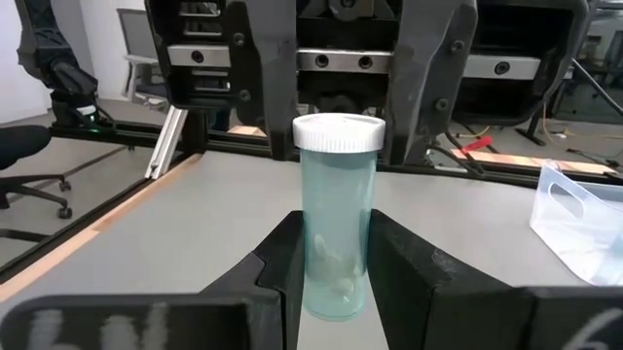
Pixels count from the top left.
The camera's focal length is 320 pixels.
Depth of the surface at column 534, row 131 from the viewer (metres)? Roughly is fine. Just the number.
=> 3.89
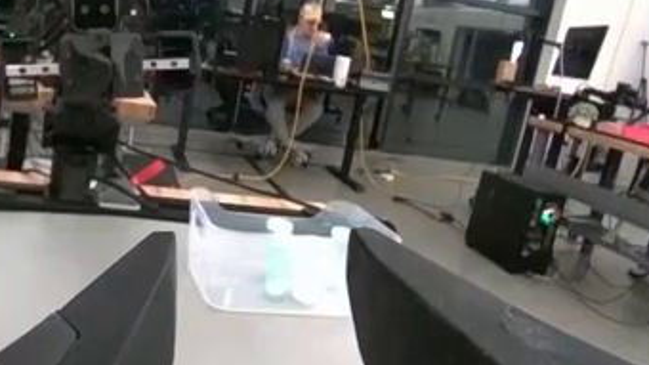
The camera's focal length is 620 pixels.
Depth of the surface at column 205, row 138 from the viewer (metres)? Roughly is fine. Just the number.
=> 4.51
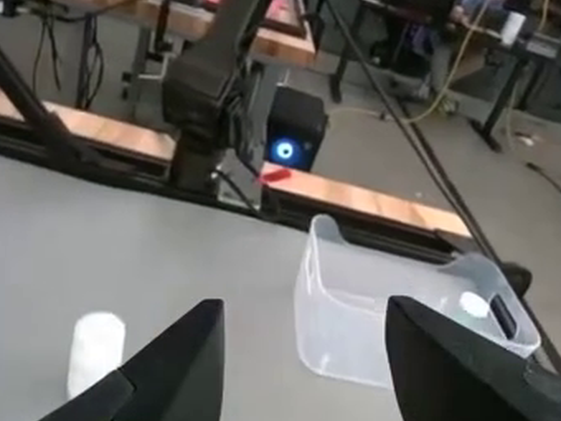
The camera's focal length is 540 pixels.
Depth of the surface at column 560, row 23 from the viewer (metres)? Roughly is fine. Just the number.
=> 4.06
